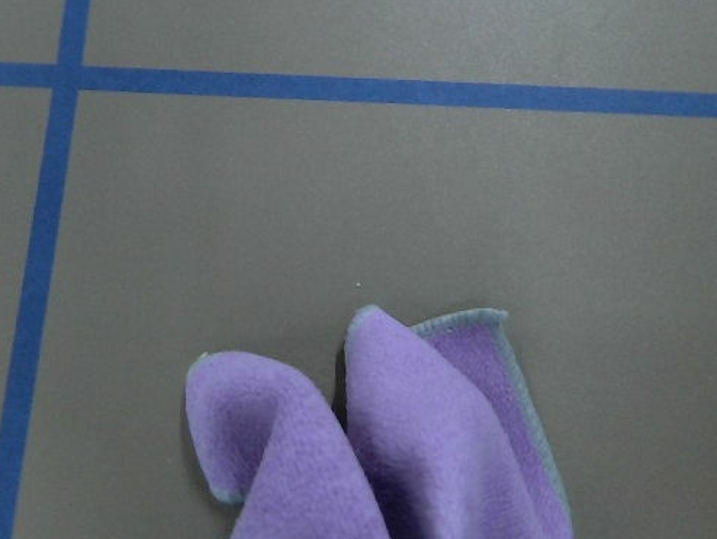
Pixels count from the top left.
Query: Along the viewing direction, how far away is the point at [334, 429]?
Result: 18.2 cm
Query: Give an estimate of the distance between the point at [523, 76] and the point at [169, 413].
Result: 18.4 cm
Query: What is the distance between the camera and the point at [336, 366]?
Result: 24.1 cm
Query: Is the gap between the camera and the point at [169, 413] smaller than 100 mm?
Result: No
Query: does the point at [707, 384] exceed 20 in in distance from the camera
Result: No
